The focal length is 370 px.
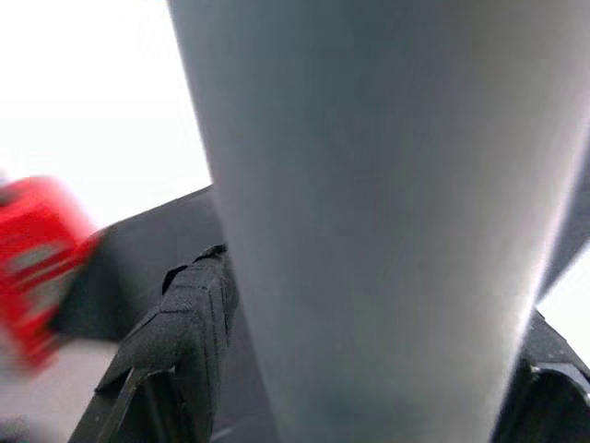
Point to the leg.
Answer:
(369,231)

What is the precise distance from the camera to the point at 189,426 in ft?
0.211

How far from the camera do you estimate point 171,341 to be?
6.4 cm

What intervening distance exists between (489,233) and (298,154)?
1.00 inches

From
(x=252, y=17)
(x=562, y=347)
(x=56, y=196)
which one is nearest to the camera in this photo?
(x=252, y=17)

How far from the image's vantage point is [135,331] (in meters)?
0.066

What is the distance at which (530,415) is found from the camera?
61mm

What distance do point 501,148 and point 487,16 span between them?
0.045 ft

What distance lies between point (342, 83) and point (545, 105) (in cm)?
2.3

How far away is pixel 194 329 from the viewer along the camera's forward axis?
0.068 m

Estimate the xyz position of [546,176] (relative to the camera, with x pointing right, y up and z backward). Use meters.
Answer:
(0.030, 0.005, -0.044)

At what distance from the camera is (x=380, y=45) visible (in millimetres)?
36

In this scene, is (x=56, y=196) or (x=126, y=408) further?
(x=56, y=196)

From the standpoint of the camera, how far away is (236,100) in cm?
4.3

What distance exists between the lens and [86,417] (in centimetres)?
5.6

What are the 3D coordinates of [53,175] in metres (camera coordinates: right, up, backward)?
(-0.540, 0.090, -0.838)
